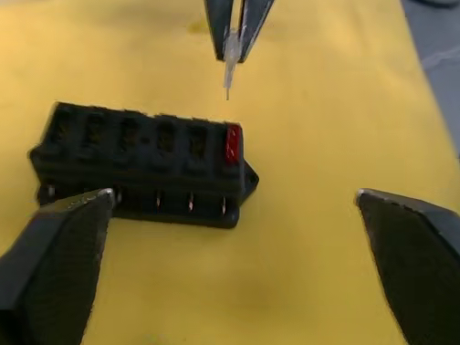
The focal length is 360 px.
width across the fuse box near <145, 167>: 5 cm.
